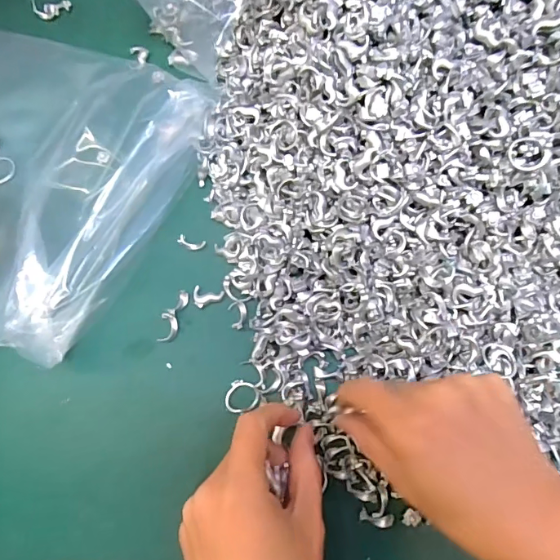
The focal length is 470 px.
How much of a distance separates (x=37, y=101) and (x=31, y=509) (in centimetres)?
27.9

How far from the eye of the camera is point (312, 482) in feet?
0.796

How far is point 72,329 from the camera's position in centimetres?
28.5

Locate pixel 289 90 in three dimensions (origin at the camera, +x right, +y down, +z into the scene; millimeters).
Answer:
(6, -122, 301)

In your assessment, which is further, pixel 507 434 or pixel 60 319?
pixel 60 319

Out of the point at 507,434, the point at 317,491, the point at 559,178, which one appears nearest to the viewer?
the point at 507,434

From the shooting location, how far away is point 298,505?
0.232 m

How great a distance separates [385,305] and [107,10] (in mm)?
317

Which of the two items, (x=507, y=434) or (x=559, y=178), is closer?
(x=507, y=434)

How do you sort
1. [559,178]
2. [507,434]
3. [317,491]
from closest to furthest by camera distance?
[507,434] < [317,491] < [559,178]

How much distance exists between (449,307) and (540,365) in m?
0.065

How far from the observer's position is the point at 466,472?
7.98 inches

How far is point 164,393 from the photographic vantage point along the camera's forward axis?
298 millimetres

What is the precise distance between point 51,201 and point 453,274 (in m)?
0.274

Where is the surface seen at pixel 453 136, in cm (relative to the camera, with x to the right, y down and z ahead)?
(10.0, -8.2, 27.1)

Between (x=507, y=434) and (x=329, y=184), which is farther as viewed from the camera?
(x=329, y=184)

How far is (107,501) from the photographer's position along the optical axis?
276 mm

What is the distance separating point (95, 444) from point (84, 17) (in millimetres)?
323

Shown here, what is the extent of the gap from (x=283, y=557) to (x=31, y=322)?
18.0 cm

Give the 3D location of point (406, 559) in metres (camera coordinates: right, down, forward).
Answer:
(0.072, 0.160, 0.269)

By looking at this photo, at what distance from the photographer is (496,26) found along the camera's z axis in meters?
0.284

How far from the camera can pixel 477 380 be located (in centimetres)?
22.6

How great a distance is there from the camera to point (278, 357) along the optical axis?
11.51 inches
